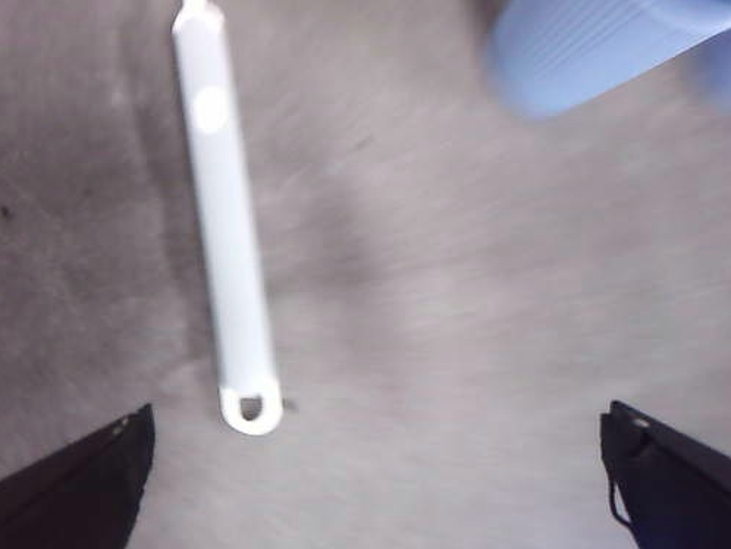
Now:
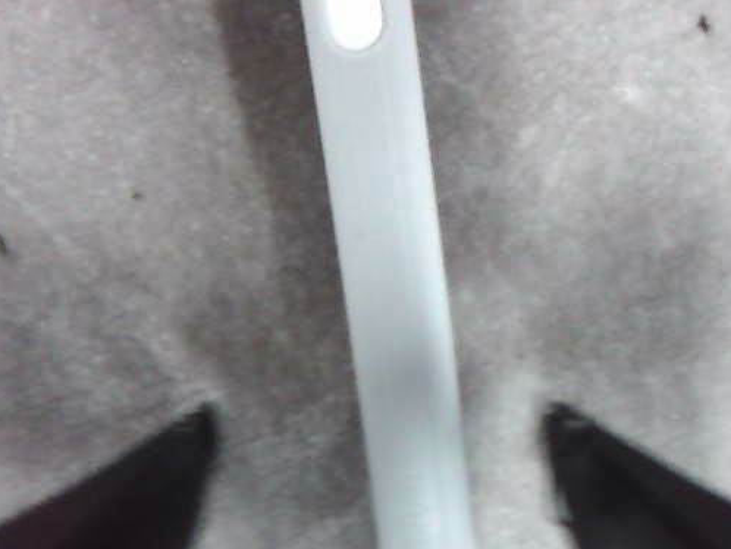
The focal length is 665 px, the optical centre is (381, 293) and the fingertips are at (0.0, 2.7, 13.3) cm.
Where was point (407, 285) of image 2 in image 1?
[237, 236]
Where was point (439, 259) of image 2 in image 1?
[249, 226]
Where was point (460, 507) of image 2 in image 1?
[264, 340]
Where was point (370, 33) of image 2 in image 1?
[218, 124]
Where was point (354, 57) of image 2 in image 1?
[210, 133]
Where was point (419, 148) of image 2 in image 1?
[239, 177]
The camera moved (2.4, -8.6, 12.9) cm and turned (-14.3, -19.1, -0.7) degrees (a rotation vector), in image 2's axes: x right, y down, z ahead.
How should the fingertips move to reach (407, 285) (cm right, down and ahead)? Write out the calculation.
In image 1: (237, 236)
Lens distortion: small
With the camera's turn undone = (237, 236) rotated by (14.3, 19.1, 0.7) degrees = (463, 62)
Parallax in y = 62 − 285 = -223 px
Pixels from centre = 62 − 293 = -231 px
Depth = (focal length × move down − pixels from centre × move ahead) ÷ parallax = (665 × (-8.6) − (-231) × 12.9) ÷ (-223) = (-5719 − (-2979.9)) ÷ (-223) = -2739.1 ÷ (-223) = 12.3 cm
Right of the camera = (x − centre x) × depth ÷ focal length = (407 − 381) × 12.3 ÷ 665 = 0.5 cm
Down from the camera = (y − centre y) × depth ÷ focal length = (285 − 293) × 12.3 ÷ 665 = -0.1 cm
From the fingertips = (right, down, depth) − fingertips = (0.5, -0.1, 12.3) − (0.0, 2.7, 13.3) = (0.5, -2.8, -1.0) cm
Between the fingers? no
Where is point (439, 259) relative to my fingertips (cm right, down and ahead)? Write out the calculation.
In image 1: (249, 226)
Lens distortion: small
With the camera's turn undone = (249, 226) rotated by (14.3, 19.1, 0.7) degrees = (475, 50)
Parallax in y = 50 − 259 = -209 px
Pixels from centre = 50 − 293 = -243 px
Depth = (focal length × move down − pixels from centre × move ahead) ÷ parallax = (665 × (-8.6) − (-243) × 12.9) ÷ (-209) = (-5719 − (-3134.7)) ÷ (-209) = -2584.3 ÷ (-209) = 12.4 cm
Right of the camera = (x − centre x) × depth ÷ focal length = (439 − 381) × 12.4 ÷ 665 = 1.1 cm
Down from the camera = (y − centre y) × depth ÷ focal length = (259 − 293) × 12.4 ÷ 665 = -0.6 cm
From the fingertips = (right, down, depth) − fingertips = (1.1, -0.6, 12.4) − (0.0, 2.7, 13.3) = (1.1, -3.3, -0.9) cm
Between the fingers? no
